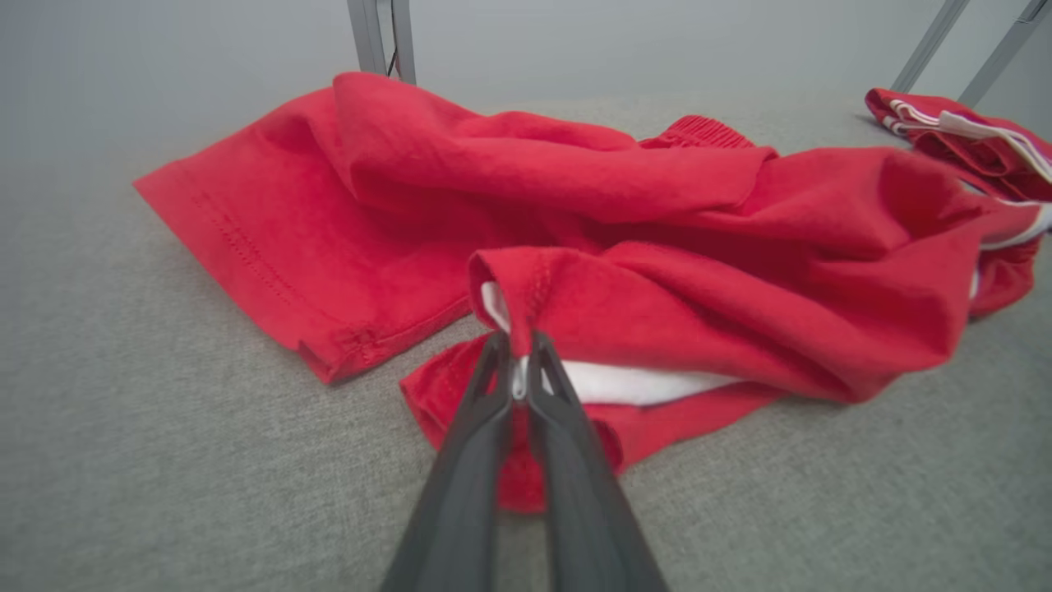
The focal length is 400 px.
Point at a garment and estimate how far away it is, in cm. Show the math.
Location: (732, 274)
Opposite edges: (155, 208), (955, 343)
Size in the image = √((955 − 155)² + (343 − 208)²) = 811 px
Physical size ≈ 26.4 cm
Depth = focal length × physical size / size in the image = 400 × 26.4 / 811 = 13.0 cm
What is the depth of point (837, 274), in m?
0.133
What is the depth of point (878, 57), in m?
0.727
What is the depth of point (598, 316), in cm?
11.5
